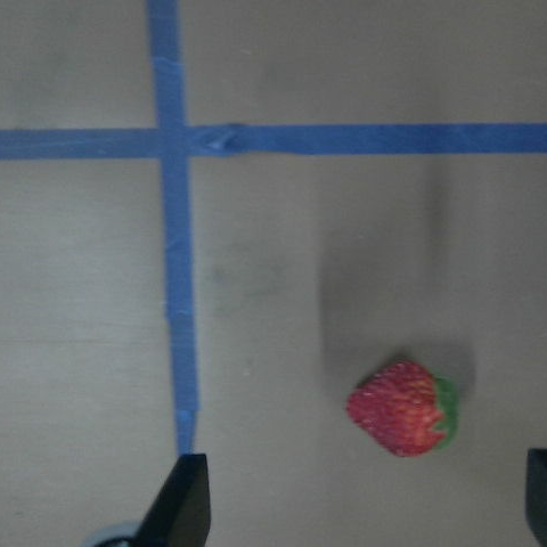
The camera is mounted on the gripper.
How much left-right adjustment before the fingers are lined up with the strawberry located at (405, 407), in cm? 1.5 cm right to line up with the strawberry located at (405, 407).
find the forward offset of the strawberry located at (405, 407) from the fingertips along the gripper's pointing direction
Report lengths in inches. 0.7 in in the pointing direction.
